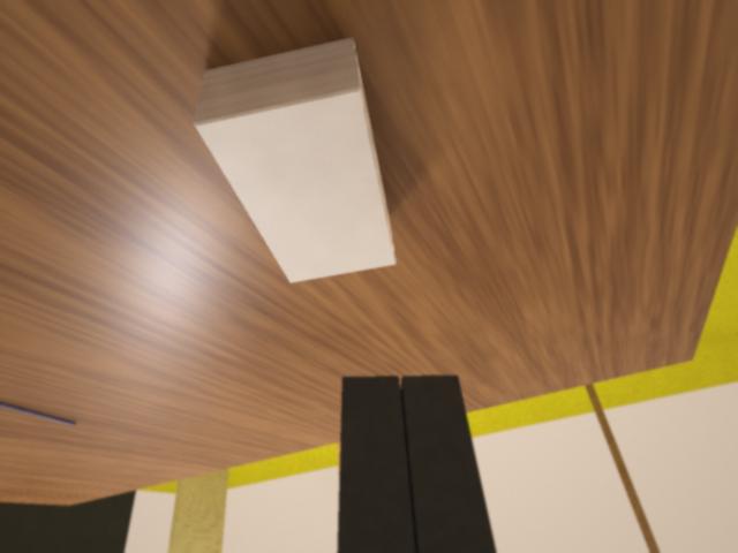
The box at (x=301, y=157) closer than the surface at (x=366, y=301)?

Yes

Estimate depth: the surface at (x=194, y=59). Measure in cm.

Roughly 15.7 cm

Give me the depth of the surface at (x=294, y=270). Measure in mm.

Roughly 215 mm

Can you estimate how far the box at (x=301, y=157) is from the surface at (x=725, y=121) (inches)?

Roughly 8.0 in

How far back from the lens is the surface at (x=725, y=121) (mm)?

Roughly 204 mm

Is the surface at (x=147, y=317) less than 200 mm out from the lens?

No

